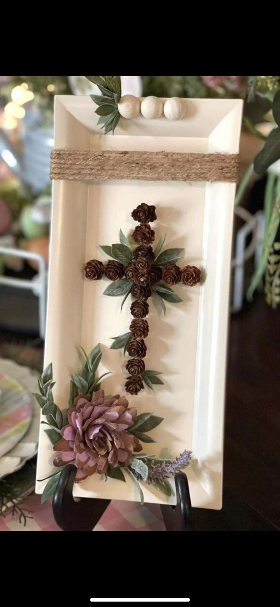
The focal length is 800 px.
Can you estimate how wide the white wooden tray actually is in cm? Use a full sentence. Answer: Side to side, the width of the white wooden tray is about 17.9cm.
i wonder if the purple lavender sprig near <164, 467> is wider than 5cm Answer: no
Which is the longer object end to end, the white wooden tray or the purple lavender sprig near <164, 467>? Use a full sentence. Answer: In reality, between the white wooden tray and the purple lavender sprig near <164, 467>, the bigger object is the white wooden tray.
